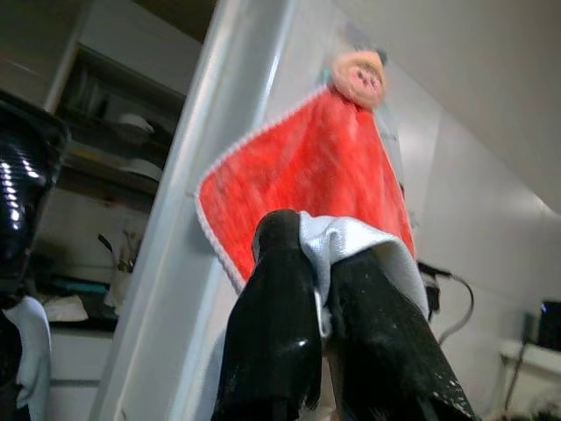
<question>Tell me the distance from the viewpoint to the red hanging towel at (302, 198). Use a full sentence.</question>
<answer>The range from the camera to the red hanging towel at (302, 198) is 0.48 meters.</answer>
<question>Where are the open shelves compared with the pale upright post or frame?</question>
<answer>To the left of it</answer>
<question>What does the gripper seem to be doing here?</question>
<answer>It seems to be reaching for or handling a cloth hanging on the wall.</answer>
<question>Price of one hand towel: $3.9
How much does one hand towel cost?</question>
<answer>$3.9</answer>
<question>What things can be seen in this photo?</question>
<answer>A red cloth with a plush head on top, black gripper fingers with white fabric, shelves with dishes, a pale upright post, a white wall and a black cable.</answer>
